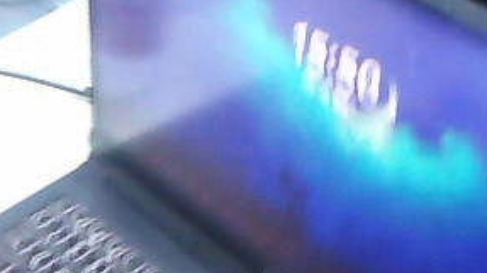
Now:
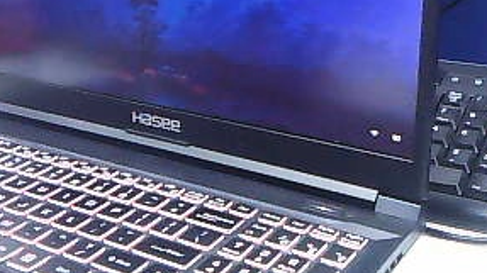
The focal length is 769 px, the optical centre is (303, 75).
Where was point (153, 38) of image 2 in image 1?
[299, 225]
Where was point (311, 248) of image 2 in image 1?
out of view
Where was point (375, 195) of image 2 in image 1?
out of view
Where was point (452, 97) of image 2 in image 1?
out of view
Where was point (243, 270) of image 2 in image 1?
out of view
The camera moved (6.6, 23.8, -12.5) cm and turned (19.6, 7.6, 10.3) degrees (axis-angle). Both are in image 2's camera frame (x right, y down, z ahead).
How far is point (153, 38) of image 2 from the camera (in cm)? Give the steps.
Match in image 1: (299, 225)
Lens distortion: small
Corrected for the turn = (299, 225) rotated by (-19.6, -7.6, -10.3) degrees = (245, 540)
Parallax in y = 540 - 38 = 502 px
Pixels from centre = 540 - 75 = 465 px
Depth = (focal length × move down - pixels from centre × move ahead) / parallax = (769 × 23.8 - 465 × (-12.5)) / 502 = (18302.2 - (-5812.5)) / 502 = 24114.7 / 502 = 48.0 cm
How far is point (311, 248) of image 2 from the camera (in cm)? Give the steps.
Match in image 1: out of view, so can't triangulate
Estimated depth ≈ 38.5 cm
